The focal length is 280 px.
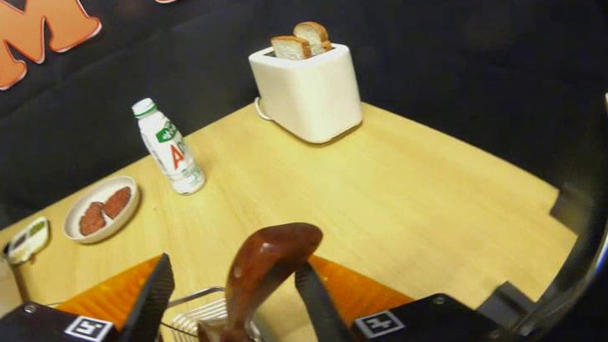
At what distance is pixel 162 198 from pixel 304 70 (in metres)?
0.336

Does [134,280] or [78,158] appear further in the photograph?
[78,158]

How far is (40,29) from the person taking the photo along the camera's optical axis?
31.4 centimetres

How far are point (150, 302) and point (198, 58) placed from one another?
678mm

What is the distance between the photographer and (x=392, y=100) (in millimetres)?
935

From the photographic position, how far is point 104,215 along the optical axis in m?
0.407

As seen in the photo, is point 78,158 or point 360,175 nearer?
point 360,175

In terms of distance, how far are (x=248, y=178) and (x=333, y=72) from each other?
0.726 feet

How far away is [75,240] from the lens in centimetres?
33.8

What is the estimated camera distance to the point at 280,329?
210 millimetres

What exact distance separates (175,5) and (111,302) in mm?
712

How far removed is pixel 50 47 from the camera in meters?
0.360

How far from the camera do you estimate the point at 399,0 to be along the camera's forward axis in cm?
64.6

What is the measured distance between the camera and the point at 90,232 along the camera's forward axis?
0.363m

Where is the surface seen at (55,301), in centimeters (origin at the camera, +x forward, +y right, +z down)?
(24.0, -35.9, 26.5)

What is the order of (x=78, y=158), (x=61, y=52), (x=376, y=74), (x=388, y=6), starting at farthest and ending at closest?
(x=376, y=74)
(x=388, y=6)
(x=78, y=158)
(x=61, y=52)

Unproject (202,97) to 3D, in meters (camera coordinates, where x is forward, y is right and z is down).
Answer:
(0.659, -0.267, -0.224)

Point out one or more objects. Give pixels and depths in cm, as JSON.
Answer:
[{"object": "small white bottle", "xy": [168, 146], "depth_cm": 35.4}, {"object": "wooden table", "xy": [403, 192], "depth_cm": 31.4}, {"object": "white toaster", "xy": [306, 88], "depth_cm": 35.3}, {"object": "dark wooden spoon", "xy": [269, 256], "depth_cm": 9.6}, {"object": "small dish", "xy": [26, 238], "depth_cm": 36.3}]
